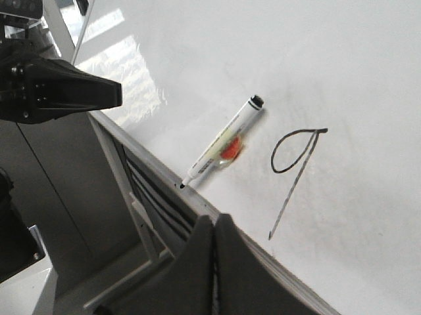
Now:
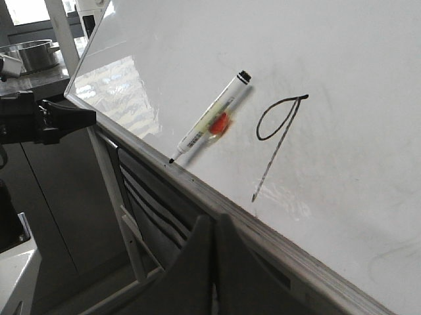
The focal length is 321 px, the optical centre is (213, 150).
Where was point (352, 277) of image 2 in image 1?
out of view
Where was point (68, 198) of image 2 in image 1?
[77, 185]
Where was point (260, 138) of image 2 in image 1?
[275, 170]
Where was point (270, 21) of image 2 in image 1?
[282, 36]
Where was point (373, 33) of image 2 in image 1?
[401, 68]
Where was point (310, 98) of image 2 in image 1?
[330, 133]
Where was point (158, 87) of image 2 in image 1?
[163, 94]
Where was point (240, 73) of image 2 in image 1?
[252, 99]
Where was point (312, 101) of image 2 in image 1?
[332, 137]
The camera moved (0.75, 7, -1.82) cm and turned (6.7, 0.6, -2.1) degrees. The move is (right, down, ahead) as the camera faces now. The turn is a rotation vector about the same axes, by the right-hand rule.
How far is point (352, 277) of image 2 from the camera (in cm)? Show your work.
In image 1: out of view, so can't triangulate
Depth ≈ 22.6 cm
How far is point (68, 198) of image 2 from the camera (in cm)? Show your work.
In image 1: (77, 185)
Lens distortion: small
With the camera's turn undone = (77, 185) rotated by (-6.7, -0.6, 2.1) degrees = (68, 219)
Disparity in y = 219 − 198 = 21 px
Pixels from centre = 219 − 150 = 69 px
Depth = (focal length × move down − pixels from centre × move ahead) ÷ disparity = (321 × 7 − 69 × (-1.82)) ÷ 21 = (2247 − (-125.58)) ÷ 21 = 2372.58 ÷ 21 = 113.0 cm
